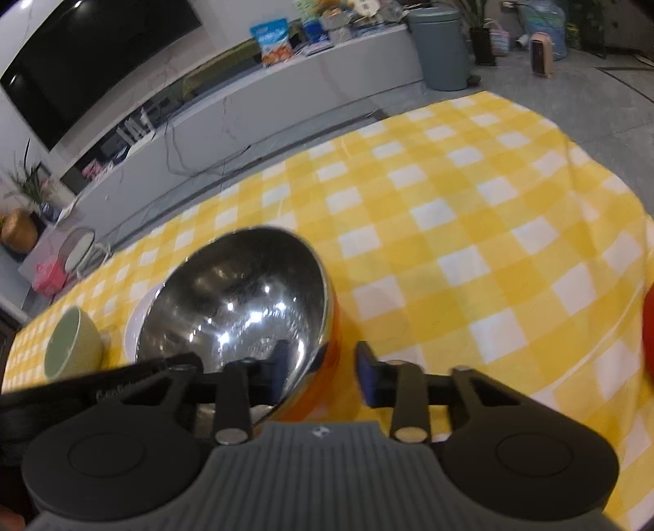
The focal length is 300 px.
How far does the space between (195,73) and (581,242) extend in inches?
68.38

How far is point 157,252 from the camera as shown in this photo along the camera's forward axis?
1.148 ft

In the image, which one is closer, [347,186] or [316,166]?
[347,186]

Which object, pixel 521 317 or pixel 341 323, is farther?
pixel 341 323

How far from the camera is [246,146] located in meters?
1.395

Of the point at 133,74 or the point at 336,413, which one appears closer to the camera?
the point at 336,413

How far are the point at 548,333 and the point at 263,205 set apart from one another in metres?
0.286

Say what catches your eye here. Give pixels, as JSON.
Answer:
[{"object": "green bowl", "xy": [72, 347]}, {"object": "white plate", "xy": [137, 323]}]

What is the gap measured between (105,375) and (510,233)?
252 mm

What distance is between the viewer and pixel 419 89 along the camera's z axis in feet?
3.951

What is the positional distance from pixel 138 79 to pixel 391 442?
182.9 cm

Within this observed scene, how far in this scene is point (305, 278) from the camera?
0.158 meters

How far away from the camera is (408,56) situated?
1.150 m

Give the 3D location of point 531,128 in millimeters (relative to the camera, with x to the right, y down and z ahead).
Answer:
(220, -156, 241)

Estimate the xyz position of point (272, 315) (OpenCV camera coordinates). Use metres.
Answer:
(-0.030, 0.023, 0.178)

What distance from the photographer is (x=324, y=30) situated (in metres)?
1.156

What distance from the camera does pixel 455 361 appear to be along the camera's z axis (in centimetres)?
16.0

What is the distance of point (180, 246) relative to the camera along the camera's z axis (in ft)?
1.102
